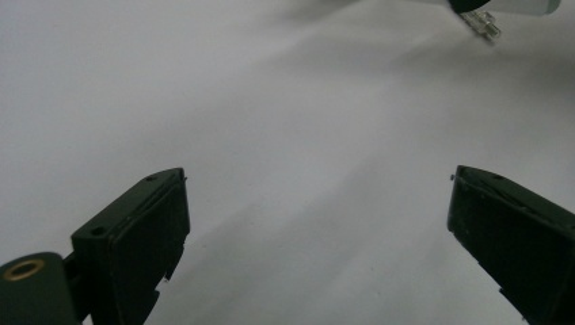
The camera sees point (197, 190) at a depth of 13.3cm.
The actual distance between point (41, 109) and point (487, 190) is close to 19.6cm.
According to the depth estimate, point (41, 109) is 15.0cm from the camera.
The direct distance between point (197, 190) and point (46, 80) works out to 11.1cm.
